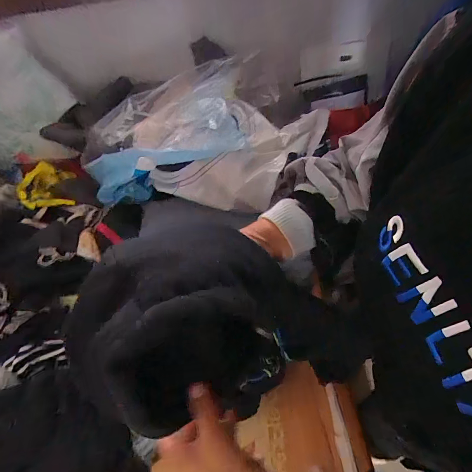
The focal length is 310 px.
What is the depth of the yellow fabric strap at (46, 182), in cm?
106.2
